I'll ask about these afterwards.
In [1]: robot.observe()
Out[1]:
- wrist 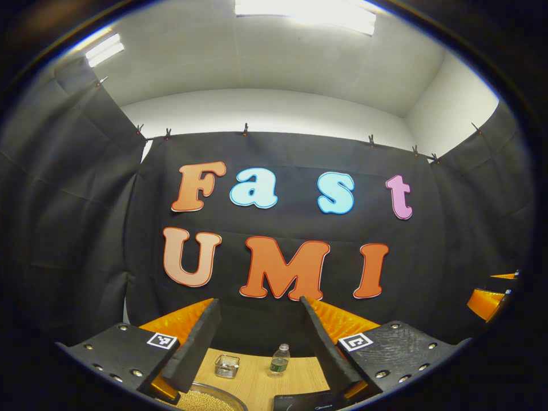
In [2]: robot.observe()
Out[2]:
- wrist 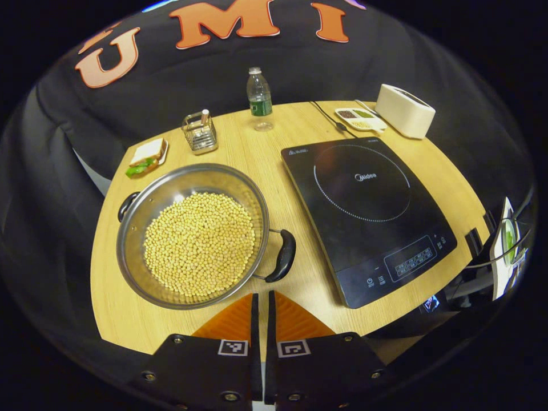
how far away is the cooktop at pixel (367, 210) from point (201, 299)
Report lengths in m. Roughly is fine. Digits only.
0.29

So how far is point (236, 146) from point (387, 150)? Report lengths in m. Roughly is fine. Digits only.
0.38

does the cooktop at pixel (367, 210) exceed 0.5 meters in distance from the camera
no

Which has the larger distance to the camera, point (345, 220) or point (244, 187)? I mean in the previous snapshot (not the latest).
point (244, 187)

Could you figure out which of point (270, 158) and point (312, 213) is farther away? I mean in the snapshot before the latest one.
point (270, 158)

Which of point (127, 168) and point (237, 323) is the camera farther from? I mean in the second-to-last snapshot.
point (127, 168)

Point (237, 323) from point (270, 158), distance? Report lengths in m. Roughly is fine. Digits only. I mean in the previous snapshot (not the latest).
0.92

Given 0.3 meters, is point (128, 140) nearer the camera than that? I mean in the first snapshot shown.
no

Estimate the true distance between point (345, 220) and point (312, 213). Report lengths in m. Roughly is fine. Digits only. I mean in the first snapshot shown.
0.15

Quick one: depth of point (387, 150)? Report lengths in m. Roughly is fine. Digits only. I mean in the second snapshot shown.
0.34

